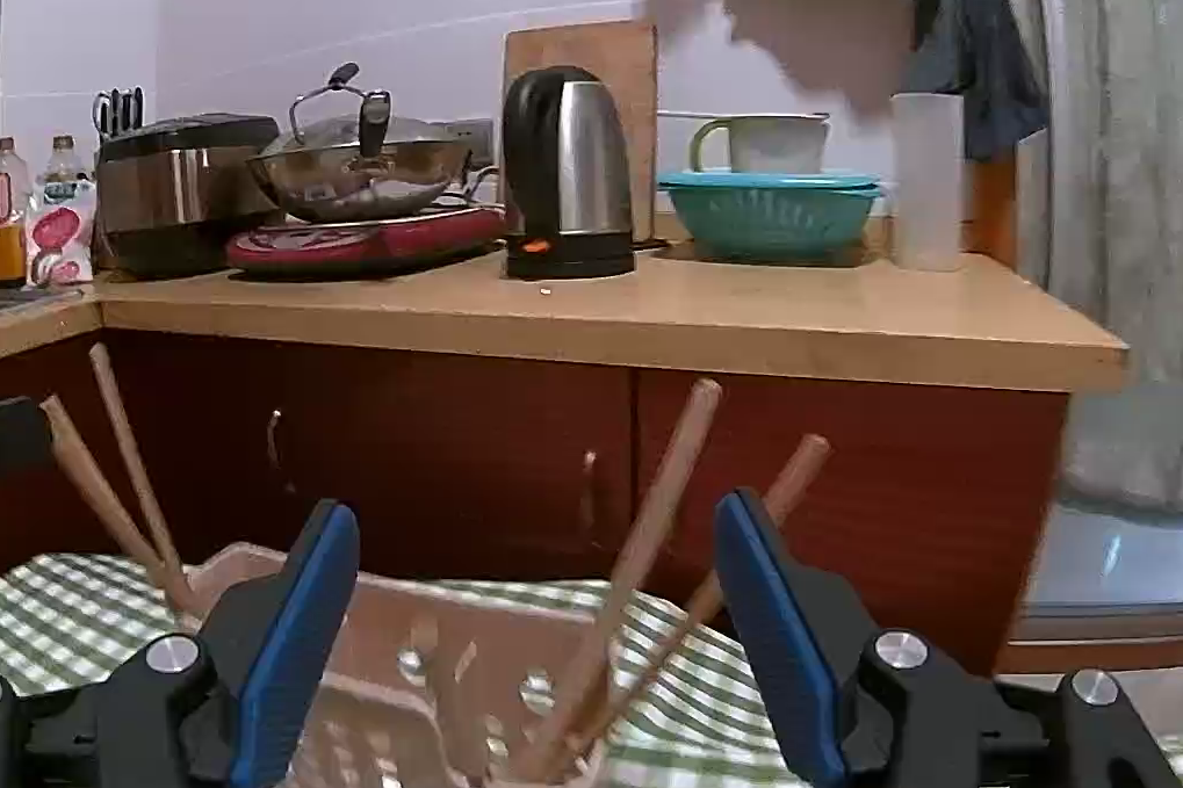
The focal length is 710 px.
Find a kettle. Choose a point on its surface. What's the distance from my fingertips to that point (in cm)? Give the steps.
Where the fingertips would meet: pixel (539, 530), depth ≈ 12.9 cm
Kettle: pixel (562, 135), depth ≈ 72.9 cm
Ahead = object depth − fingertip depth = 72.9 − 12.9 = 60.0 cm
Right of the fingertips ≈ 3.0 cm
Down from the fingertips ≈ -24.5 cm
Total distance = √(ahead² + right² + down²) = √(60.0² + 3.0² + (-24.5)²) = 64.9 cm
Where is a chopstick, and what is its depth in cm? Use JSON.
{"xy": [542, 752], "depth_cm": 23.9}
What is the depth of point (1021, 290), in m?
0.635
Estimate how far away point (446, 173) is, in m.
0.956
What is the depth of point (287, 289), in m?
0.798
